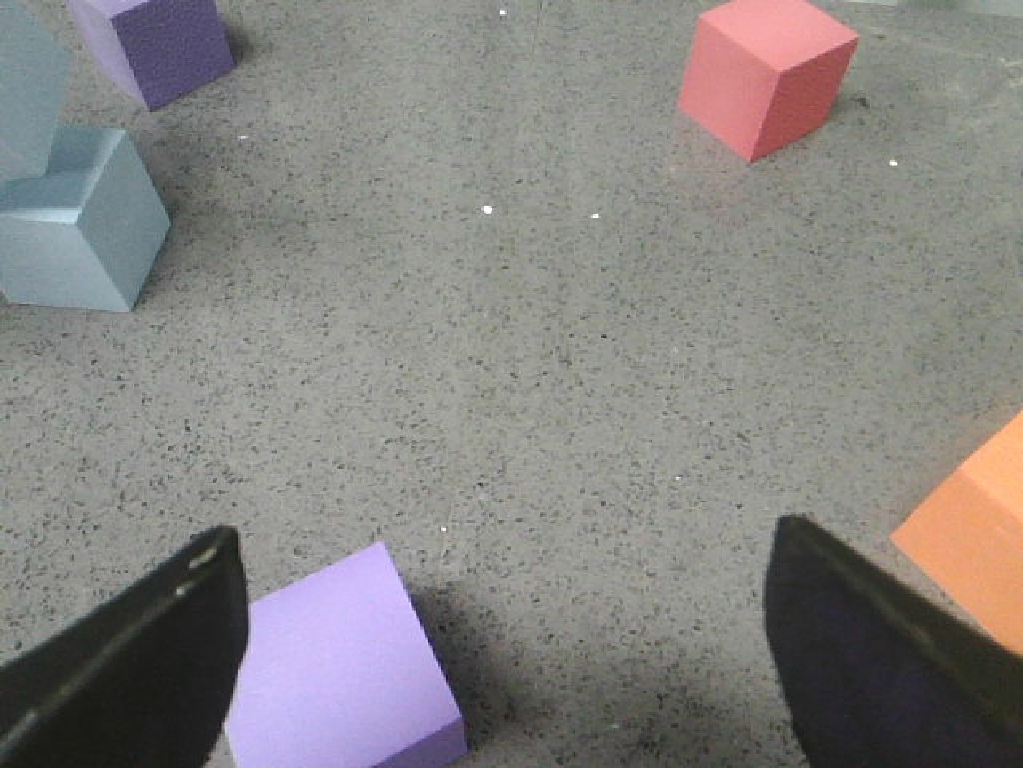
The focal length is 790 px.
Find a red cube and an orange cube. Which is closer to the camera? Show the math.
Red cube: at (769, 60), depth ≈ 40.9 cm
Orange cube: at (964, 535), depth ≈ 28.7 cm
Depths: 28.7 < 40.9
Answer: orange cube
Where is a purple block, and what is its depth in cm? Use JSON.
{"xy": [342, 687], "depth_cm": 22.9}
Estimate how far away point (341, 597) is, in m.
0.243
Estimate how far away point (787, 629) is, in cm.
11.0
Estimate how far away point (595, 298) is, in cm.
39.2
